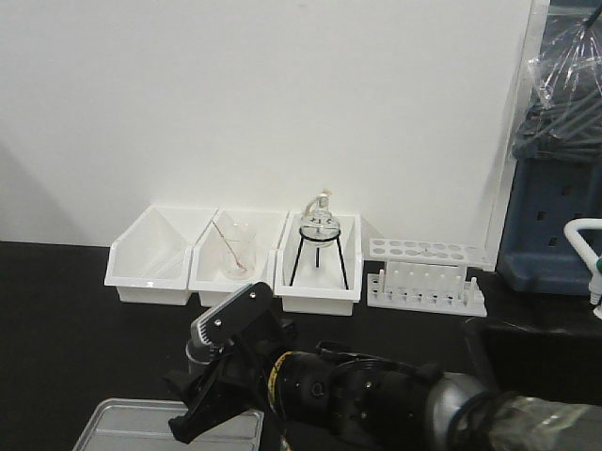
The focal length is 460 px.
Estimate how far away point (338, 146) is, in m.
0.942
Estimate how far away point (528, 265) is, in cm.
93.7
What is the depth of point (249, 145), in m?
0.963
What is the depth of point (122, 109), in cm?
96.9
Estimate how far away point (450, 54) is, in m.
0.855
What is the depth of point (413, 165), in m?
0.939
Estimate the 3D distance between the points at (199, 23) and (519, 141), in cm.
62.9
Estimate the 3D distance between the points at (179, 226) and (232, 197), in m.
0.143
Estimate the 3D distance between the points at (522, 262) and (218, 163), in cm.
66.4
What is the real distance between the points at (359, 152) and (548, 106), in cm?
34.4
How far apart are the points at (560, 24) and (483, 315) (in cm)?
52.3
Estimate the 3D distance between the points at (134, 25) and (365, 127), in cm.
49.0
